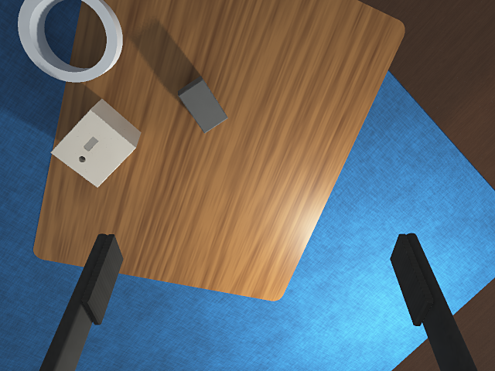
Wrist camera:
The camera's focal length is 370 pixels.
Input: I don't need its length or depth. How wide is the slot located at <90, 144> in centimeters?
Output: 0.8 centimetres
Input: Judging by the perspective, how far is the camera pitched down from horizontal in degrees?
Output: 65 deg
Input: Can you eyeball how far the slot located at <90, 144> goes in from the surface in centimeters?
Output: 0.3 centimetres
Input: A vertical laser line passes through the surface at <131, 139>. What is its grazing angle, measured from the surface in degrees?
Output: 1 deg
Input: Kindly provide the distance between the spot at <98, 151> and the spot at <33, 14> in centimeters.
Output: 15.3 centimetres
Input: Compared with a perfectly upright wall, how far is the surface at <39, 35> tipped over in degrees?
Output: 0 deg
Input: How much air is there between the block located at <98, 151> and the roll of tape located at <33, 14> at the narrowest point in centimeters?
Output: 2.7 centimetres
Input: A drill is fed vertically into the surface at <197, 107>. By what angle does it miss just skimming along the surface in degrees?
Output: 90 deg
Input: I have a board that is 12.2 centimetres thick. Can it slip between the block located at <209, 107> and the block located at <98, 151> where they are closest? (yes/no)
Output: no
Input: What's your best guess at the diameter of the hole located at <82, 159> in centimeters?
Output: 0.7 centimetres
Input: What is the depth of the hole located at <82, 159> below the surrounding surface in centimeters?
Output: 0.9 centimetres
